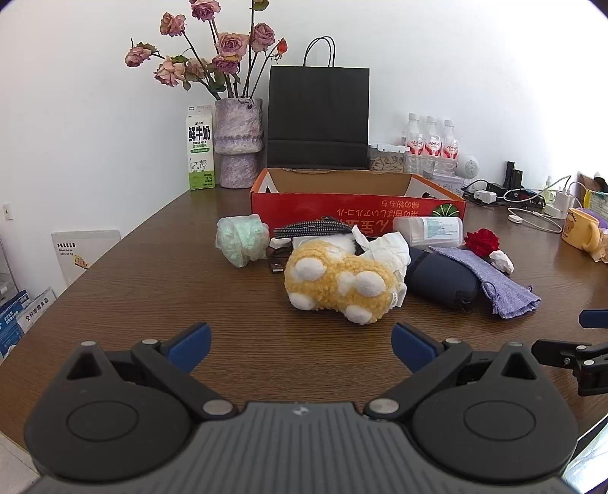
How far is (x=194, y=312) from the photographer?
0.256m

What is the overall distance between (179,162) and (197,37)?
1.345 ft

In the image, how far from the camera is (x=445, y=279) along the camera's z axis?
26.3 centimetres

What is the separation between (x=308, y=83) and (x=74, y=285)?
2.162 ft

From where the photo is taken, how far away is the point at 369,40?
64.3 cm

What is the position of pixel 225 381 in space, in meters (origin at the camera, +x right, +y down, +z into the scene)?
(-0.055, 0.092, 0.185)

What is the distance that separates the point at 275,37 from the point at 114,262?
730 mm

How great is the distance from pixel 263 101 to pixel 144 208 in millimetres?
530

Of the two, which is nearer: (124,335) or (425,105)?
(124,335)

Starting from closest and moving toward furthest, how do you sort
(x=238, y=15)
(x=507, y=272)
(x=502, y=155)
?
(x=507, y=272) → (x=238, y=15) → (x=502, y=155)

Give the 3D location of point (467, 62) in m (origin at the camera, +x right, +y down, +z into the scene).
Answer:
(0.539, -0.624, 0.648)

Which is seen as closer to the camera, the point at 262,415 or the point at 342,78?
the point at 262,415

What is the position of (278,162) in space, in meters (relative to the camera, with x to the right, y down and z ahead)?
(-0.061, -0.235, 0.700)

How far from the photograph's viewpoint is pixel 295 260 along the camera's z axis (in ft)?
0.799

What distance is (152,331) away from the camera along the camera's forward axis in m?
0.226

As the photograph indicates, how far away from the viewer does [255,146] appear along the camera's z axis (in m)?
0.685

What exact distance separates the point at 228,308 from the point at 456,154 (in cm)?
80.9

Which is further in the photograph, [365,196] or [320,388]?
[365,196]

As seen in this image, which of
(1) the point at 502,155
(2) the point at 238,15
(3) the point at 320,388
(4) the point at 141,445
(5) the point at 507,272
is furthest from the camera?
(1) the point at 502,155

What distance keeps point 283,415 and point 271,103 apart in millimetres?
719

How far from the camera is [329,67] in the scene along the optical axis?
23.72 inches

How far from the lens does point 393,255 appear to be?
276 millimetres

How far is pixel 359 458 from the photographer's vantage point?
1.68 inches
